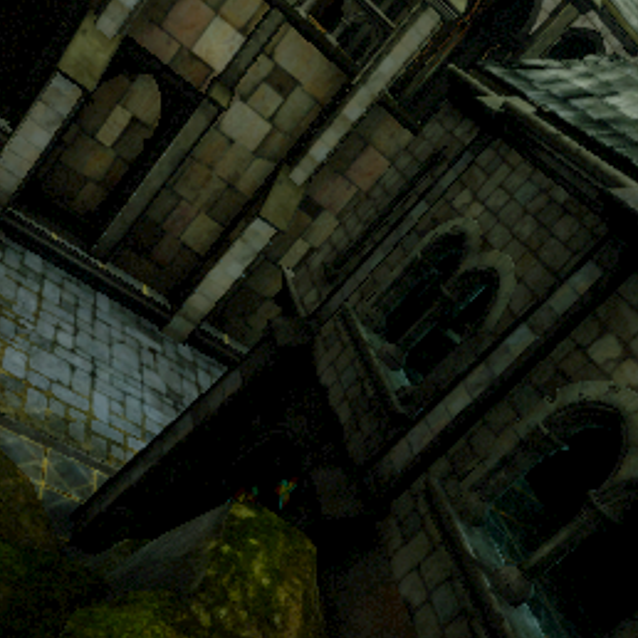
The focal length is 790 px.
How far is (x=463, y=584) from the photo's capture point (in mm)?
7161

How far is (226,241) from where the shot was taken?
2201 cm

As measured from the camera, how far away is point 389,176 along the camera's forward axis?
42.5ft

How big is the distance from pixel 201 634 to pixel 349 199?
63.0 feet

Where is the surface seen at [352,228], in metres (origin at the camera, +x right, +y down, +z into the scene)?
(0.51, -1.43, 13.01)

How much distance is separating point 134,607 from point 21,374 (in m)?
13.0

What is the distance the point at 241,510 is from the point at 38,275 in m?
16.3

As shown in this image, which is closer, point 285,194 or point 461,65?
point 285,194

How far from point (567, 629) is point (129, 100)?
15808 mm

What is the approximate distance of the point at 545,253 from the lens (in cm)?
894

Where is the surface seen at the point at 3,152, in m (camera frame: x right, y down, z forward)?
(-7.59, -3.95, 18.94)

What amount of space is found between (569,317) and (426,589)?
9.94 ft

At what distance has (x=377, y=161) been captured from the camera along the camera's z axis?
22.3 metres

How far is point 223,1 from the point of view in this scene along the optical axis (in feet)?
63.7

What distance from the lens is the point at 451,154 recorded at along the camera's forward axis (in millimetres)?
11849

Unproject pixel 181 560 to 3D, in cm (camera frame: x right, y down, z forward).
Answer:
(-84, 147, 469)

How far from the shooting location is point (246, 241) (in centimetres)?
2150

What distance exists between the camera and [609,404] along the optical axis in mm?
7215

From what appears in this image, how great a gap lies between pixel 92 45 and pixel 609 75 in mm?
12056
